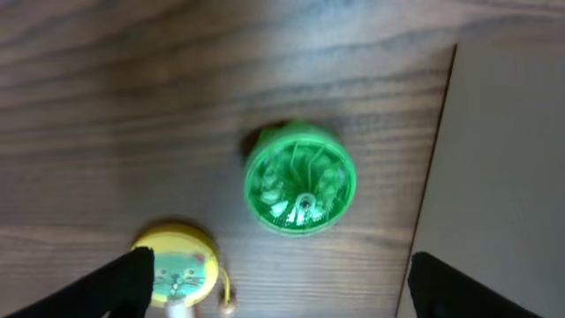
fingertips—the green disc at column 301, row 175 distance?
My estimate: 42 millimetres.
